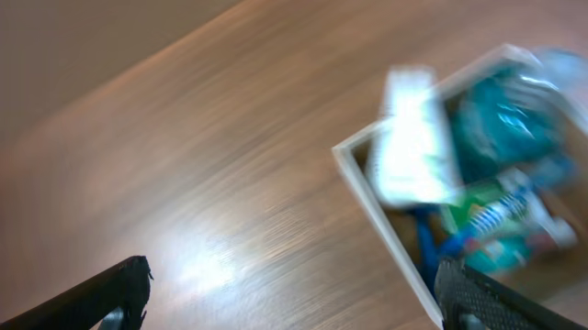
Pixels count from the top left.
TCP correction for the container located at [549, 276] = 25.9 cm right, 16.1 cm down.
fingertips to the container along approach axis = 15.0 cm.
